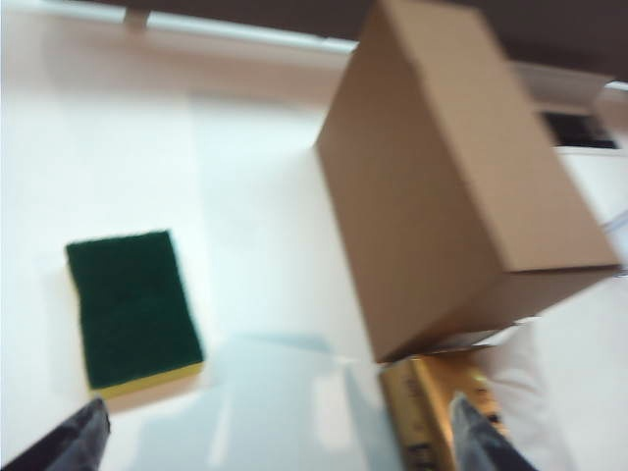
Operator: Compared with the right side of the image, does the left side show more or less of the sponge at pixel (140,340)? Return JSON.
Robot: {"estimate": "more"}
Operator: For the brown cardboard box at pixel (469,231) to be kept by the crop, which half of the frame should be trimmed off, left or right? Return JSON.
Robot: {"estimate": "left"}
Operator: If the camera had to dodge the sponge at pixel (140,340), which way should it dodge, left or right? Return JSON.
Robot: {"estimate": "right"}
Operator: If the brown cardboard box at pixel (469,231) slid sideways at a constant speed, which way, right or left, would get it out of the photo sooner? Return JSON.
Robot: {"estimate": "right"}
